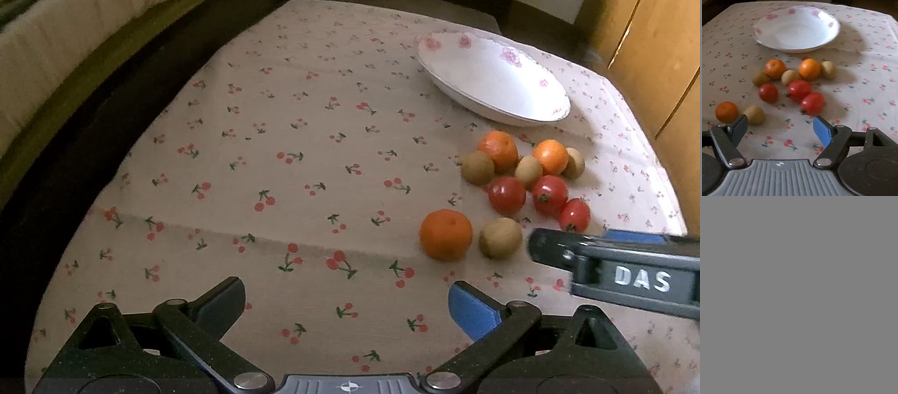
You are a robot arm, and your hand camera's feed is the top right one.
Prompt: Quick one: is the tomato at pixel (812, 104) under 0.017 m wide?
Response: no

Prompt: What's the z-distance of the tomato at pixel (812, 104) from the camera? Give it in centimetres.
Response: 19.1 cm

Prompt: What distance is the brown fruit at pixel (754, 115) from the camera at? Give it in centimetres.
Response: 19.3 cm

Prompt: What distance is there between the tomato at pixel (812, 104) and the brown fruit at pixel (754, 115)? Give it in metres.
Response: 0.078 m

